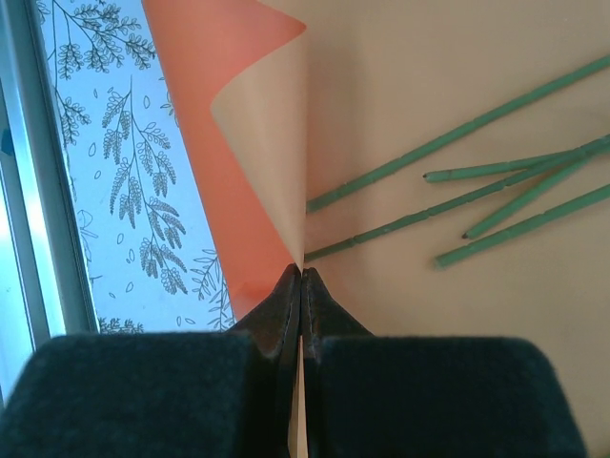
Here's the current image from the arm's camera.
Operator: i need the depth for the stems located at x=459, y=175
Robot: 18.0 cm
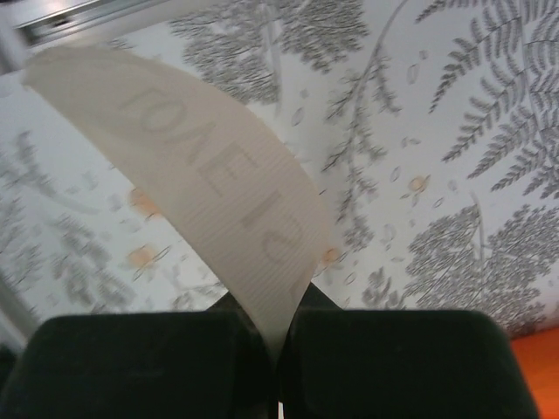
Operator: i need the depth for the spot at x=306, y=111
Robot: 17.0 cm
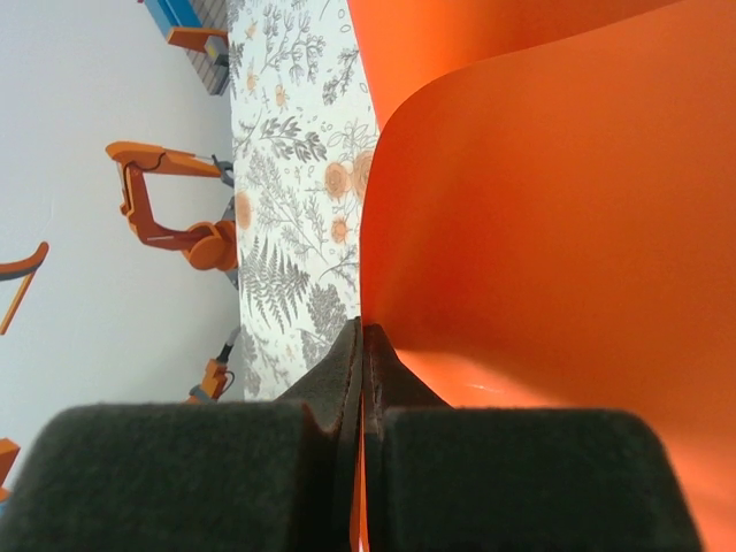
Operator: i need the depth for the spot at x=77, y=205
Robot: 46.8 cm
